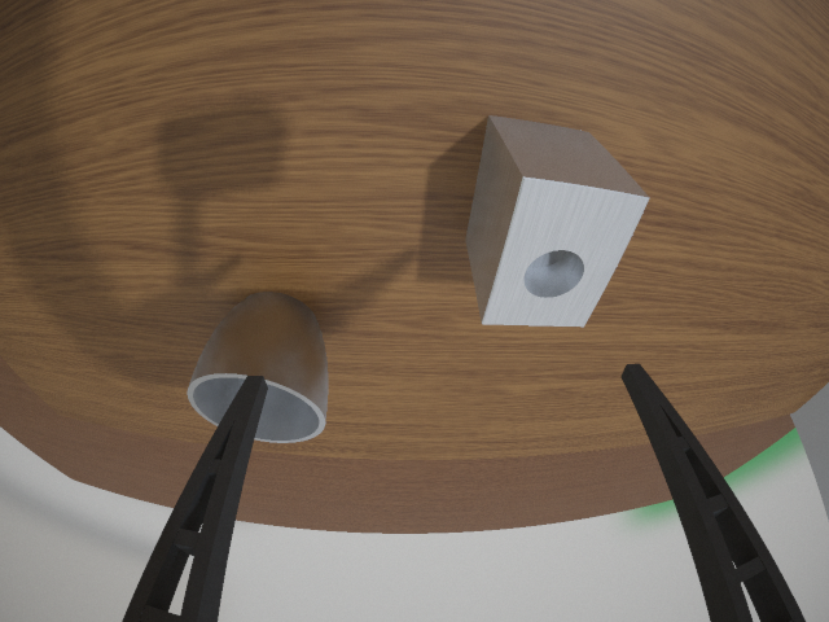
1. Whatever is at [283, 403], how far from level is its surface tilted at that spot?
84 deg.
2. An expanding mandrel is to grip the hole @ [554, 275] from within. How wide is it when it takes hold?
0.025 meters.
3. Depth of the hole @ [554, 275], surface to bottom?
0.018 meters.
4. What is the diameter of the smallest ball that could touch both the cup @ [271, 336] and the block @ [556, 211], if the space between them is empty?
0.093 meters.
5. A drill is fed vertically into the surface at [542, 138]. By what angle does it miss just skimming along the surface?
0 deg.
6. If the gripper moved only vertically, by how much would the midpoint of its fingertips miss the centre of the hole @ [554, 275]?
0.050 meters.
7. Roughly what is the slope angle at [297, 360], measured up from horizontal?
87 deg.
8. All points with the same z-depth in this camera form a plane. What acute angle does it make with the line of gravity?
43 deg.
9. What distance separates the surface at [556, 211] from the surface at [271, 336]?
0.148 meters.
